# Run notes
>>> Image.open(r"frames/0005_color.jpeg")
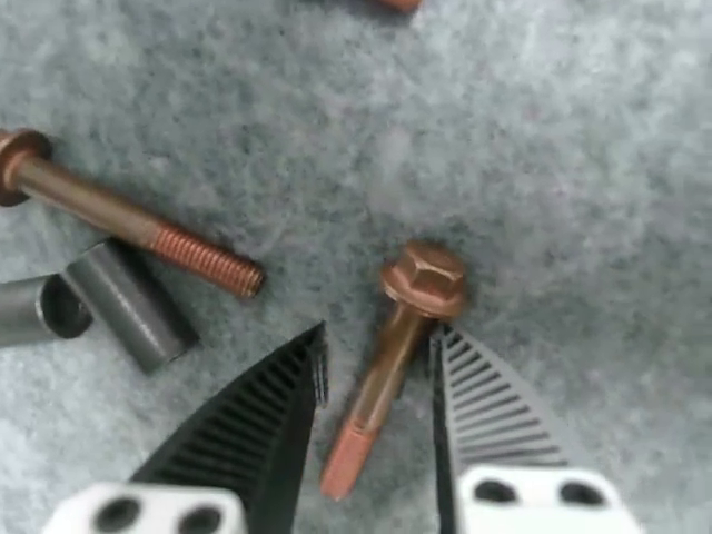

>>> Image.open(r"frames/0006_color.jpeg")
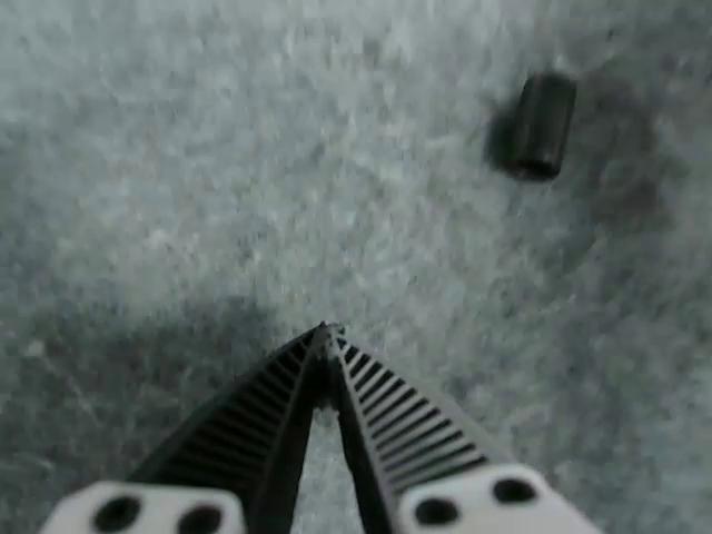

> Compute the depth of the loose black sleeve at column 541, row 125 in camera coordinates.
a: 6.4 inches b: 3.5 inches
a
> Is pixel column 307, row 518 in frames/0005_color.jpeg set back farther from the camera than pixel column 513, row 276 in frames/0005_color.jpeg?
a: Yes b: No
a
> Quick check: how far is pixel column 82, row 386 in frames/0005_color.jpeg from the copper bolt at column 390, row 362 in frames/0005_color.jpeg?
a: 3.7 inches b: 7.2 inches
a
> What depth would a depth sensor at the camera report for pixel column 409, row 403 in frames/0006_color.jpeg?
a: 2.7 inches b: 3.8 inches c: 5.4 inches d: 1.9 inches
b
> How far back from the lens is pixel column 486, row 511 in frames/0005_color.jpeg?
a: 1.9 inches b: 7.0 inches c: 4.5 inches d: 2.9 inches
d
